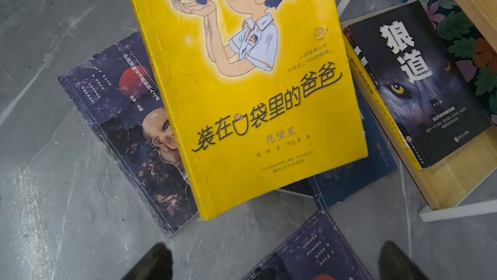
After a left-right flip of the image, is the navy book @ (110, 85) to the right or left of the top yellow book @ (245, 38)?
Right
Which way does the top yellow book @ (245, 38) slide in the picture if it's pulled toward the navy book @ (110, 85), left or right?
Left
